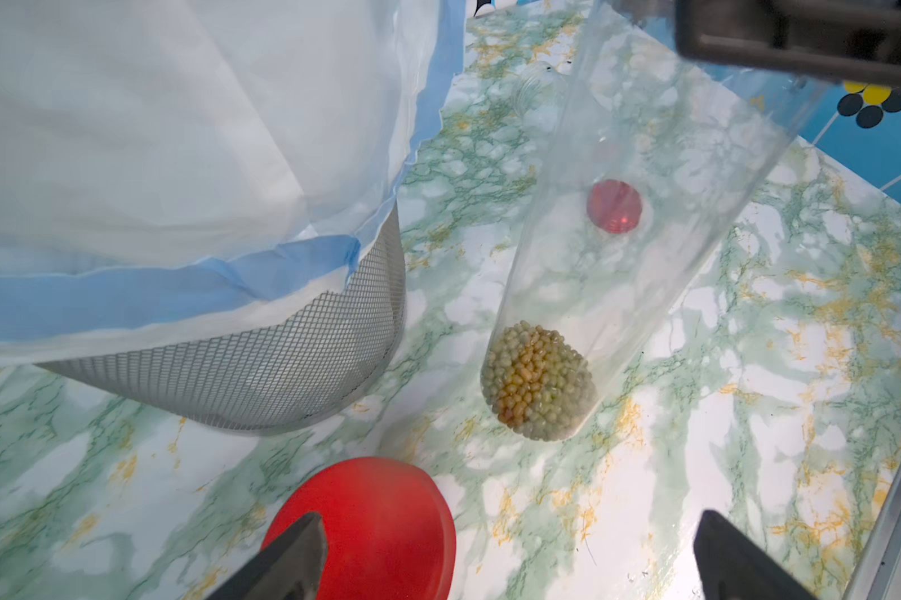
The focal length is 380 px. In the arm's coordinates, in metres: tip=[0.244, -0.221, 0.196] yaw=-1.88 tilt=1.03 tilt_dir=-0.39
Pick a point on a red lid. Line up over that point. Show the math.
Red lid: pixel (376, 555)
Where the gripper would land: (464, 552)
Error right in the image ≈ -0.038 m
Error up in the image ≈ -0.004 m
Image right, in the arm's axes = (cos(yaw), sin(yaw)) = (cos(-1.88), sin(-1.88)) = (-0.304, -0.953)
Image up, in the arm's axes = (-sin(yaw), cos(yaw)) = (0.953, -0.304)
Move = error right × image right + error up × image up = -0.038 × (-0.304, -0.953) + (-0.004) × (0.953, -0.304) = (0.008, 0.037) m
Goal = tip + move = (0.244, -0.221) + (0.008, 0.037) = (0.252, -0.184) m
Length of the move = √(0.008² + 0.037²) = 0.038 m
Already lined up (within 0.02 m)? 0.038 ≥ 0.02, so no
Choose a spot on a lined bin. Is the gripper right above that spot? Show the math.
Lined bin: pixel (271, 374)
Where the gripper would land: (464, 552)
Error right in the image ≈ -0.113 m
Error up in the image ≈ 0.076 m
Image right, in the arm's axes = (cos(yaw), sin(yaw)) = (cos(-1.88), sin(-1.88)) = (-0.304, -0.953)
Image up, in the arm's axes = (-sin(yaw), cos(yaw)) = (0.953, -0.304)
Move = error right × image right + error up × image up = -0.113 × (-0.304, -0.953) + 0.076 × (0.953, -0.304) = (0.107, 0.085) m
Goal = tip + move = (0.244, -0.221) + (0.107, 0.085) = (0.351, -0.136) m
Length of the move = √(0.107² + 0.085²) = 0.137 m
Lined up (within 0.02 m)? 0.137 ≥ 0.02, so no
